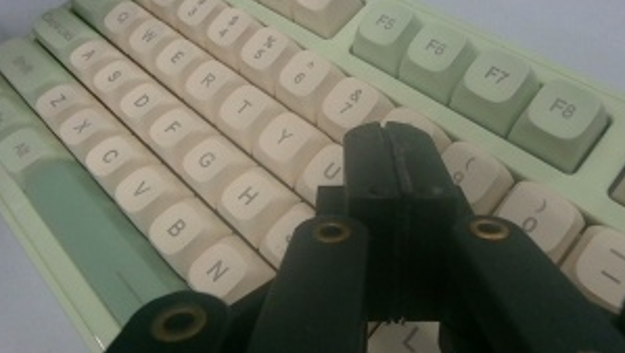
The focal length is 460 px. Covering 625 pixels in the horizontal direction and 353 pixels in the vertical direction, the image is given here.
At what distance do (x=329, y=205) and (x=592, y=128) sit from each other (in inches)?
2.65

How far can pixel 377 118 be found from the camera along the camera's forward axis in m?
0.123

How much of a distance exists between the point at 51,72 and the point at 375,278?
0.153m

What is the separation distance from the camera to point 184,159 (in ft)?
0.449

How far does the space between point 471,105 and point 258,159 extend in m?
0.062

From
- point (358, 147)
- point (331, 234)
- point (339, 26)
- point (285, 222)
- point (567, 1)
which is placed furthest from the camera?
point (567, 1)

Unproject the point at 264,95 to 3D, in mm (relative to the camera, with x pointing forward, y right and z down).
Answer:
(139, -14, -25)

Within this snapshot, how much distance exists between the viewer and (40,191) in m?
0.148

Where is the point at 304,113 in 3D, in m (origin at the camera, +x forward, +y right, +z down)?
(0.136, -0.002, -0.019)

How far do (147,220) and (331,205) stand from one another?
6.4cm

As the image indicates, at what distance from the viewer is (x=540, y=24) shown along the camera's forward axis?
168 mm

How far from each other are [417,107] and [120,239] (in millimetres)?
90

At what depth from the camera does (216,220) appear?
128 mm

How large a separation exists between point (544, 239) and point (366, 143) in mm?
44

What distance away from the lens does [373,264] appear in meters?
0.079

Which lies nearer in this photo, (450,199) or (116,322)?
(450,199)

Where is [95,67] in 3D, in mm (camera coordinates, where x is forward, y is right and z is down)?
(168, -77, -39)

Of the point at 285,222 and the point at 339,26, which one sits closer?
the point at 285,222

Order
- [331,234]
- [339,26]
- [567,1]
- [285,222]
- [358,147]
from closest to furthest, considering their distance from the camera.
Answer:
[331,234]
[358,147]
[285,222]
[339,26]
[567,1]

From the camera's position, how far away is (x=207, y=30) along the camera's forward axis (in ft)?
0.517

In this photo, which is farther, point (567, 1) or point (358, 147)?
point (567, 1)

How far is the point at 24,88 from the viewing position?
6.77 inches

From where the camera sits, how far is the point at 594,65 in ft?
0.502
